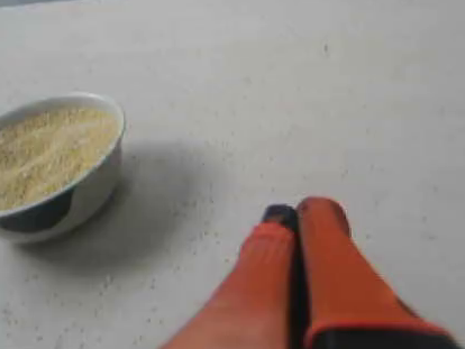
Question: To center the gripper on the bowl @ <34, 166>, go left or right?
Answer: left

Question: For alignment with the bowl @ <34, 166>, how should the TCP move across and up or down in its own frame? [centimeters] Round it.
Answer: 18 to the left, then 11 down

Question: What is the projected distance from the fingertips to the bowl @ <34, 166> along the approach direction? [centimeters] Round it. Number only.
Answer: 24

